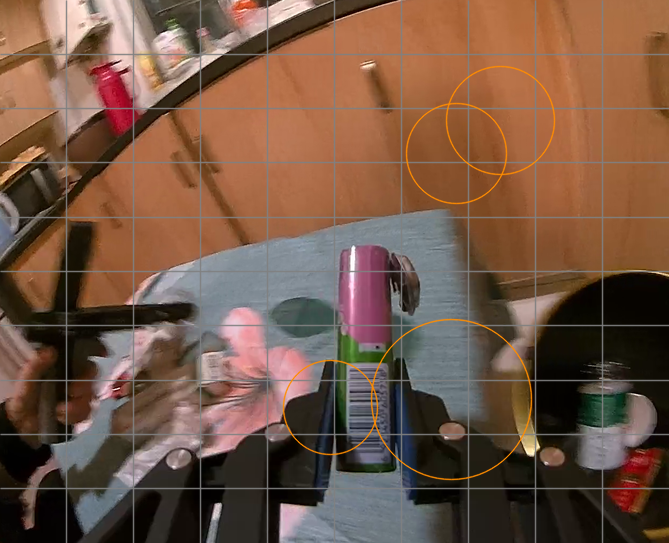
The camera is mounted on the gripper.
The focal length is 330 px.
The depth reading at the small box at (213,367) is 0.294 metres.
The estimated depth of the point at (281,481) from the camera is 0.061 metres.
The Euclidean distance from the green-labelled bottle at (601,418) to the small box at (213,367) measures 0.407 metres.
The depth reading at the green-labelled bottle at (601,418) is 0.236 metres.
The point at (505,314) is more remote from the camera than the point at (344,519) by 0.290 metres.
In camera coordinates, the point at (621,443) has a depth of 0.221 metres.
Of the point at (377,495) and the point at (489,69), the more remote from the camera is the point at (489,69).
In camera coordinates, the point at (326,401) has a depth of 0.088 metres.
